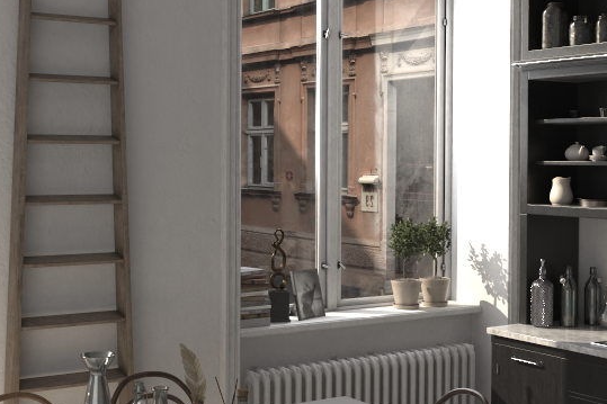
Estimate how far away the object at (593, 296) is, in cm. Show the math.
Edges: (593, 266), (593, 326)
Physical size ≈ 31.6 cm
Apparent size = 326 - 266 = 60 px
Focal length ≈ 1000 px
Distance = focal length * physical size / apparent size = 1000 * 31.6 / 60 = 526.7 cm
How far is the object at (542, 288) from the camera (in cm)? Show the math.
Edges: (542, 258), (542, 327)
Physical size ≈ 35.7 cm
Apparent size = 327 - 258 = 69 px
Distance = focal length * physical size / apparent size = 1000 * 35.7 / 69 = 517.4 cm
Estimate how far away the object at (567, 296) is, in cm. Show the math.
Edges: (568, 265), (570, 327)
Physical size ≈ 32.1 cm
Apparent size = sqrt((570 - 568)^2 + (327 - 265)^2) = 62 px
Distance = focal length * physical size / apparent size = 1000 * 32.1 / 62 = 517.7 cm
